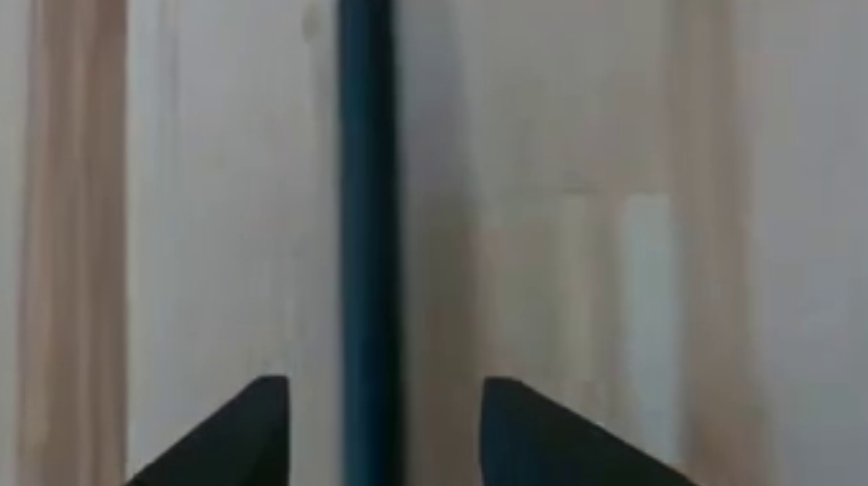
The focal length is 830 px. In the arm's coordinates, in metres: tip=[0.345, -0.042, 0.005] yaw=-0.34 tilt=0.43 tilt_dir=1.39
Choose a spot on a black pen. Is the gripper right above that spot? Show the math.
Black pen: pixel (367, 272)
Where the gripper would land: (397, 406)
Error right in the picture ≈ -0.004 m
Error up in the picture ≈ 0.021 m
Picture right, in the arm's axes = (cos(yaw), sin(yaw)) = (cos(-0.34), sin(-0.34)) = (0.943, -0.333)
Picture up, in the arm's axes = (-sin(yaw), cos(yaw)) = (0.333, 0.943)
Move = error right × picture right + error up × picture up = -0.004 × (0.943, -0.333) + 0.021 × (0.333, 0.943) = (0.003, 0.021) m
Goal = tip + move = (0.345, -0.042) + (0.003, 0.021) = (0.348, -0.021) m
Distance to move = √(0.003² + 0.021²) = 0.021 m
Lined up (within 0.02 m)? 0.021 ≥ 0.02, so no
